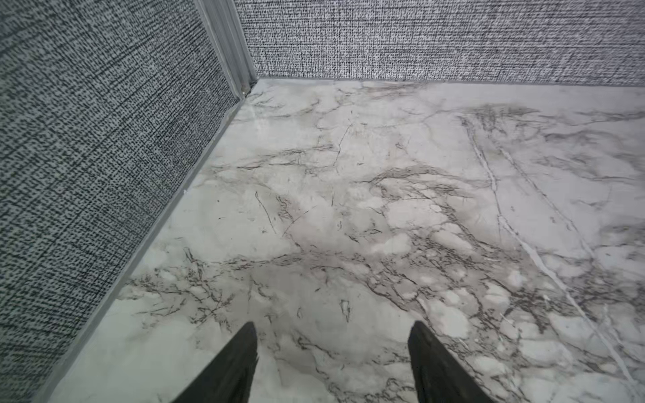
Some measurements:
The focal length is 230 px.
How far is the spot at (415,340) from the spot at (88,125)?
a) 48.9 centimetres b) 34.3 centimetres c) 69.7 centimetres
b) 34.3 centimetres
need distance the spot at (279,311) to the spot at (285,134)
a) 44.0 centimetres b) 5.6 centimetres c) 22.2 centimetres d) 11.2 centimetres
c) 22.2 centimetres
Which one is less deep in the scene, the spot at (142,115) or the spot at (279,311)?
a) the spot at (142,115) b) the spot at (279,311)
b) the spot at (279,311)
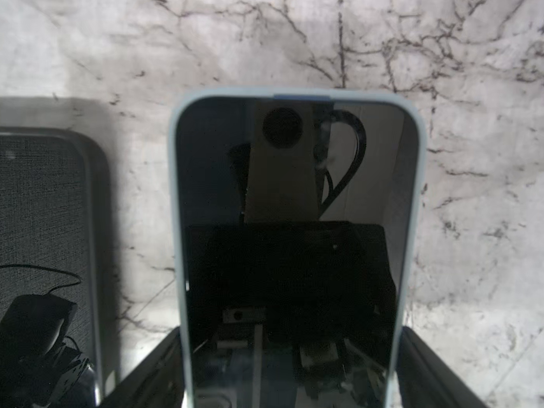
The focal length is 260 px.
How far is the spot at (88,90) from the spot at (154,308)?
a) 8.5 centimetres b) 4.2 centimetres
a) 8.5 centimetres
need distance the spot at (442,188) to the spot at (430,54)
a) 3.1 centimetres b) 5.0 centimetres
b) 5.0 centimetres
